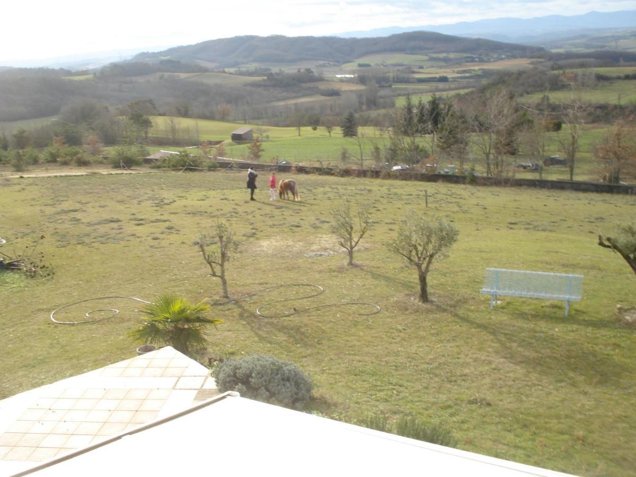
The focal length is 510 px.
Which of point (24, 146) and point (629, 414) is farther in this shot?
point (24, 146)

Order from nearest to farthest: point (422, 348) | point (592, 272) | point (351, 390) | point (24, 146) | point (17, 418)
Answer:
point (17, 418) → point (351, 390) → point (422, 348) → point (592, 272) → point (24, 146)

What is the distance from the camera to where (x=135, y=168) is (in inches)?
1344

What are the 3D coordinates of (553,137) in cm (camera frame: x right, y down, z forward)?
(2175, -932, 4688)

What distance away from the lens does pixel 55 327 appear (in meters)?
9.79

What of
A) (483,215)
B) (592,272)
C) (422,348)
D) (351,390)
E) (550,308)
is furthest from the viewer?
(483,215)

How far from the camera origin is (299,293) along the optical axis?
449 inches

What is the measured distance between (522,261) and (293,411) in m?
10.8

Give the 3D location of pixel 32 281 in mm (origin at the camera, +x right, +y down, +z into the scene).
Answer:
(-7017, 1060, 12461)

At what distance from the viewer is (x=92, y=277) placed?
1268 cm

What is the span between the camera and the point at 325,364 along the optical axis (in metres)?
8.13

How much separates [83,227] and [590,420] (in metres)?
16.2

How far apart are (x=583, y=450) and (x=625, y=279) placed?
25.6ft

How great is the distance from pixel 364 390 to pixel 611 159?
31016mm

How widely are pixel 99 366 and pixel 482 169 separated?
1342 inches

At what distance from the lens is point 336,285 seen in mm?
11938

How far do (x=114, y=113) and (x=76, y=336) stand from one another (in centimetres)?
6029

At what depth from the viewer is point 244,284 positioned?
39.5 ft

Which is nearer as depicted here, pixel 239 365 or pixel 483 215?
pixel 239 365

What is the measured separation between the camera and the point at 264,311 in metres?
10.4

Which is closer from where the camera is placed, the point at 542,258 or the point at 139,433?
the point at 139,433

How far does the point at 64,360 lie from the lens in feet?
27.2

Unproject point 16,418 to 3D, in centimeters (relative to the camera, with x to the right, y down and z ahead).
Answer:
(-359, 215, 605)
